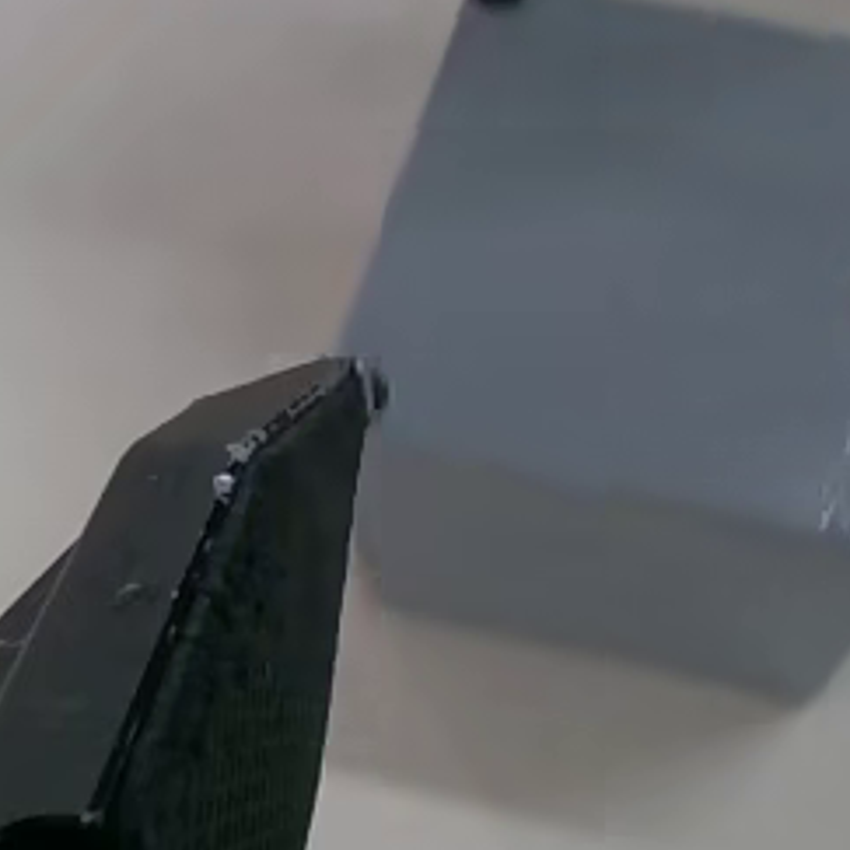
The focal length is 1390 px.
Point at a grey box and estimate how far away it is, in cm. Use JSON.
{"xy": [655, 445], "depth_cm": 15.7}
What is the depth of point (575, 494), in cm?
15.7
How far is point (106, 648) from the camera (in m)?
0.061
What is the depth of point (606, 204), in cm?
17.4
